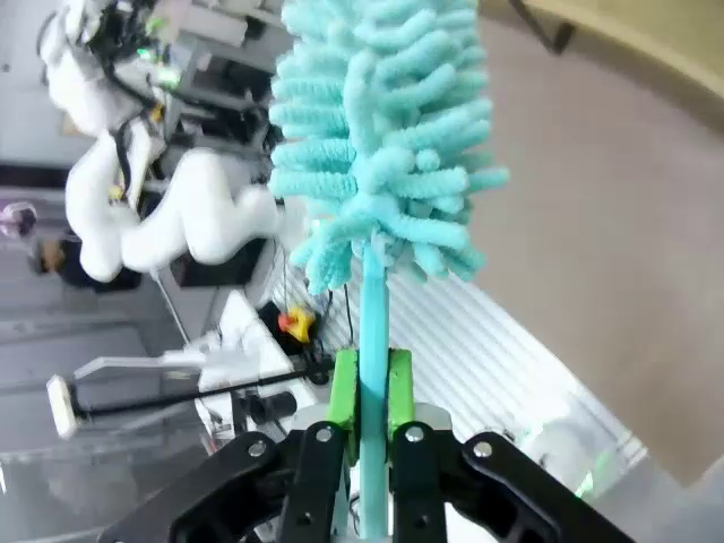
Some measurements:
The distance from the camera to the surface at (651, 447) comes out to 44.0 cm.
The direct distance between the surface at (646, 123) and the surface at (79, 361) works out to 387.6 cm.
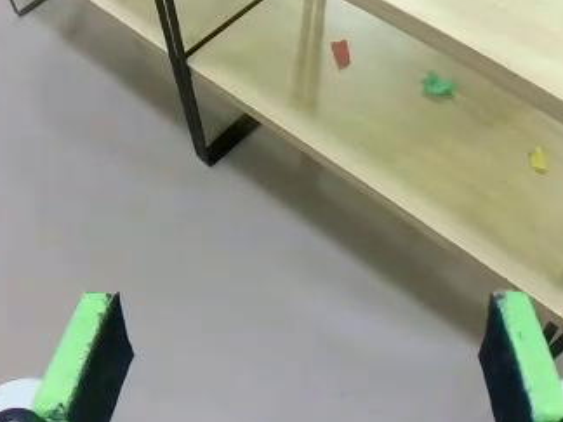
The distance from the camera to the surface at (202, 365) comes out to 57.3 cm.
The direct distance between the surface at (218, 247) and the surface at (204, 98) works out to 20.2 cm.
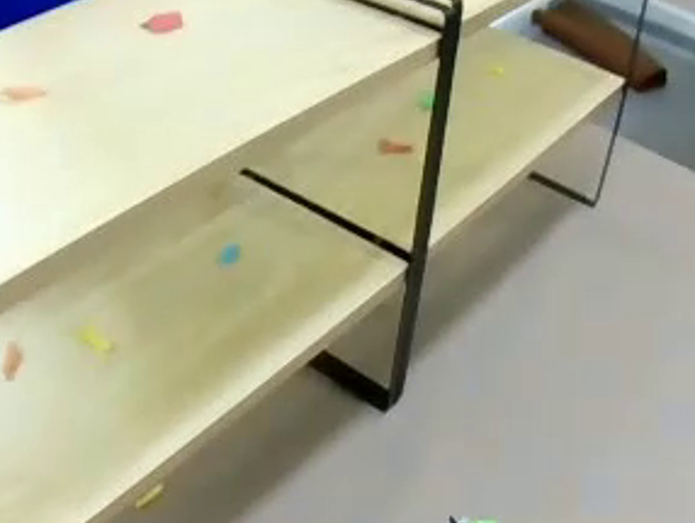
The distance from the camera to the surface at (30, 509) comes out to 44.7 cm.
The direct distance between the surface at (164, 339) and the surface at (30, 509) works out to 15.0 cm.
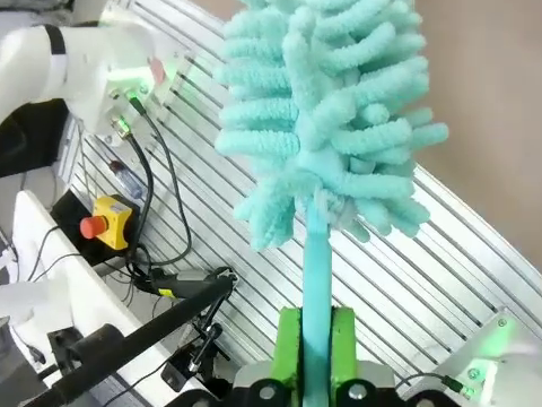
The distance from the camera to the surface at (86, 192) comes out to 79.5 cm.
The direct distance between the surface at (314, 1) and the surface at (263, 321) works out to 59.0 cm.
